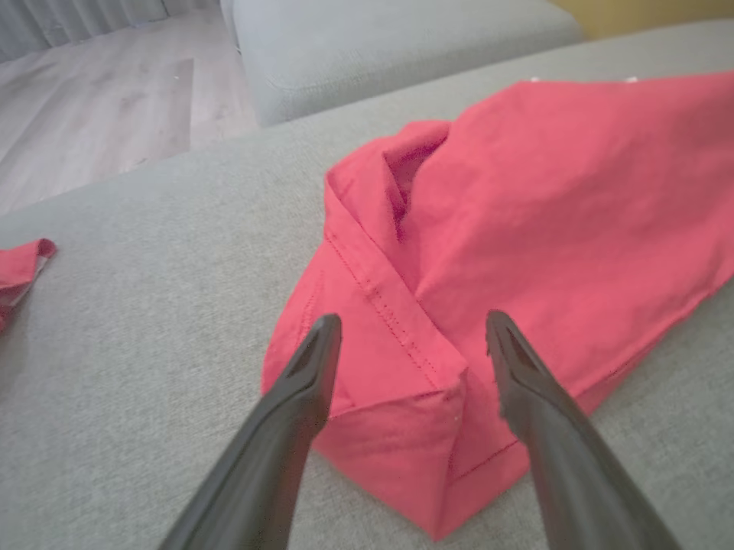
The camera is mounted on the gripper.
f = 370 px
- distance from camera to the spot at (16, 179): 135.7cm
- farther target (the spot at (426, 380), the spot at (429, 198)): the spot at (429, 198)
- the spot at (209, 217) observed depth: 26.4cm
